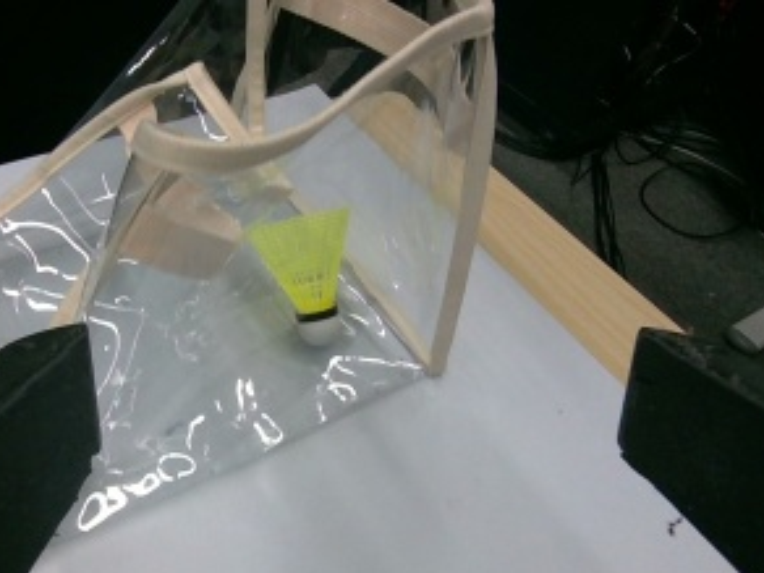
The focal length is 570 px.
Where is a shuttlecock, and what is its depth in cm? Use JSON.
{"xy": [307, 268], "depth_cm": 33.0}
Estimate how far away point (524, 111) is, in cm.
159.4
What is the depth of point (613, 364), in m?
0.383
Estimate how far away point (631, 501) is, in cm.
30.7
